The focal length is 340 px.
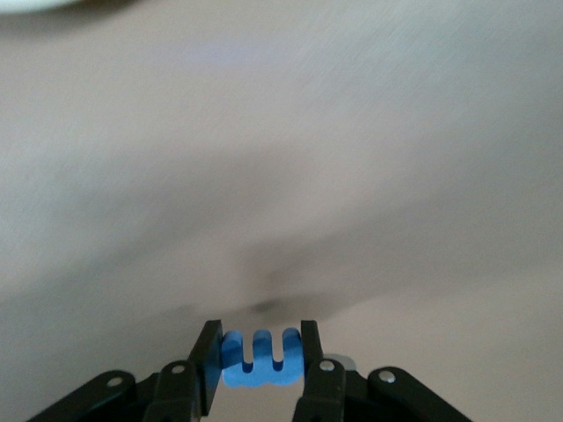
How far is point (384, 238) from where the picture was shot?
0.189 meters

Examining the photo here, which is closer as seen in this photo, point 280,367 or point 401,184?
point 280,367

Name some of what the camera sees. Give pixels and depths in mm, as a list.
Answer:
- blue letter (259,359): 151 mm

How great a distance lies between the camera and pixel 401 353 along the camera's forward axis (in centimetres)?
21.0

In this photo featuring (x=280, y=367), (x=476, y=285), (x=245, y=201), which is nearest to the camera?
(x=280, y=367)

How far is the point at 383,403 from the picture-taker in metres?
0.101

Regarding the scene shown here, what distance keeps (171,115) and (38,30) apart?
0.220 ft

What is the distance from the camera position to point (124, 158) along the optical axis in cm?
16.9

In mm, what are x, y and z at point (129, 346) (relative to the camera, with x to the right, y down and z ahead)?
(-89, 78, 196)

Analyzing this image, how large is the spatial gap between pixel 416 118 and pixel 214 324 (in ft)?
0.465

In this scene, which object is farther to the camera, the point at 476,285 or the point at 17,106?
the point at 476,285

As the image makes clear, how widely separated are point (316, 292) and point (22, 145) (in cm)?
16.9

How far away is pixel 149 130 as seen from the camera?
0.167 metres

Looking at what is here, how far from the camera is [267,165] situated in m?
0.175

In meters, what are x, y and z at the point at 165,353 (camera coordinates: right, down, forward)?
(-0.069, 0.083, 0.199)

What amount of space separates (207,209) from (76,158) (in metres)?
0.069

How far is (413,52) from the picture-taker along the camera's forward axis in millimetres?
165

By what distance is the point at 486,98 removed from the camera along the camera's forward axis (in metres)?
0.173
